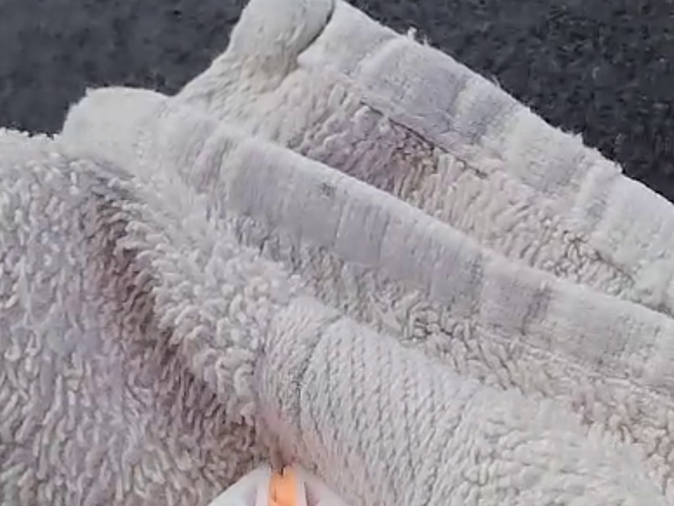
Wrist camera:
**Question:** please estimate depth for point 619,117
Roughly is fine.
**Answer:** 127 millimetres

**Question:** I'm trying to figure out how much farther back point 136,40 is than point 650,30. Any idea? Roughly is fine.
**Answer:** 42 millimetres

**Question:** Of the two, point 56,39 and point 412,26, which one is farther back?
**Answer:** point 56,39

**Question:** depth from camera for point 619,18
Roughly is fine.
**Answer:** 132 millimetres

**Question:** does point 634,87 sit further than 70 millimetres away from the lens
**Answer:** yes

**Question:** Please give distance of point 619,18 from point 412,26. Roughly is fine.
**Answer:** 33 millimetres

